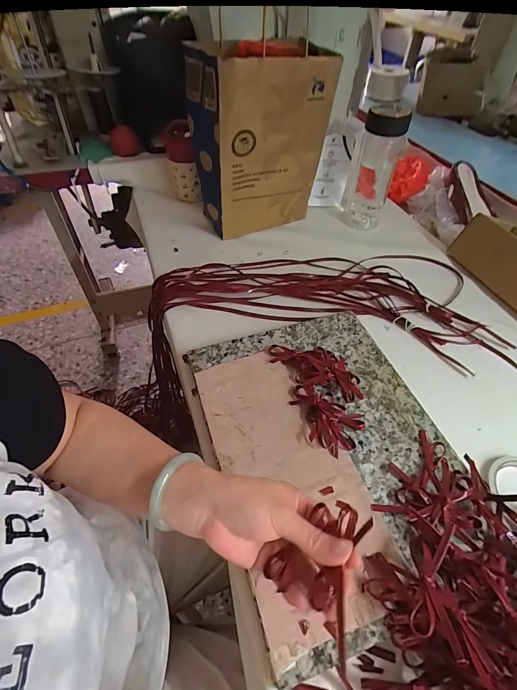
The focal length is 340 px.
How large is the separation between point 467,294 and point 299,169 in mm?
407

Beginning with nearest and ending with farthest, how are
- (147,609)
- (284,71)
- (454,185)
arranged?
(147,609), (284,71), (454,185)

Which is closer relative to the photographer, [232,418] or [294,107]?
[232,418]

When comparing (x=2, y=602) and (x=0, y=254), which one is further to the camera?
(x=0, y=254)

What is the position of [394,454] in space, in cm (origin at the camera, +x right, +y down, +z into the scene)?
(16.6, 13.4, 40.9)

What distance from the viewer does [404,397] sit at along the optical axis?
1.515ft

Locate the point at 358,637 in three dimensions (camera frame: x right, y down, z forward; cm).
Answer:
(9.0, 26.3, 30.1)

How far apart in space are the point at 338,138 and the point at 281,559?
79.4 cm

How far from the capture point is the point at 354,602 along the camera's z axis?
316 mm

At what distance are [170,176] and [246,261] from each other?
1.010ft

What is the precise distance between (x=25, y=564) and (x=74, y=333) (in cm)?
145.9

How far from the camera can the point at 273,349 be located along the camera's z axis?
496 millimetres

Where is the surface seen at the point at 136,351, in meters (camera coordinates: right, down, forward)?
(-0.527, 0.027, 1.445)

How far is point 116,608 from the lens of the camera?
314 millimetres

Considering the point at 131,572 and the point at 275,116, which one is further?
the point at 275,116

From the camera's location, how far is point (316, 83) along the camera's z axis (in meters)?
0.57

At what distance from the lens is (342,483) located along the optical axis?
0.38 meters

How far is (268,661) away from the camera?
29.6 cm

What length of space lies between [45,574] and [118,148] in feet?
3.23

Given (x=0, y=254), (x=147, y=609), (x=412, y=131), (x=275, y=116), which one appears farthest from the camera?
(x=0, y=254)

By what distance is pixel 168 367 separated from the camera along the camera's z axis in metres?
0.75

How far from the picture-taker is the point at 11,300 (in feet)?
5.35

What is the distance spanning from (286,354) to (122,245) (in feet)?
2.59
